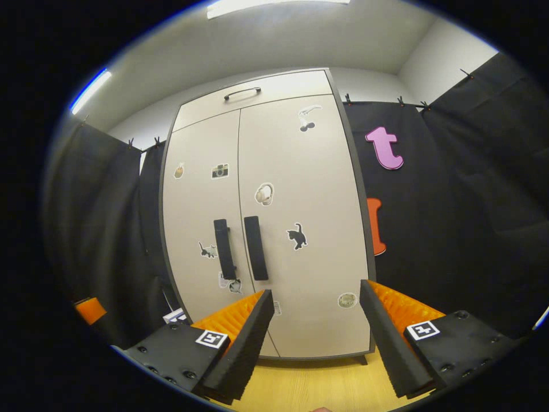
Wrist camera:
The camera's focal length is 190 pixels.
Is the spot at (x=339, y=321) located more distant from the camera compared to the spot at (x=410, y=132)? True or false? False
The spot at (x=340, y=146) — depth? It's roughly 0.377 m from the lens.
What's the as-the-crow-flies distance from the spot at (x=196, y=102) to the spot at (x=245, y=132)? Looks like 0.321 m.
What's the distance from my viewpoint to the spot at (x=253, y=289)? Somewhere near 0.391 m.
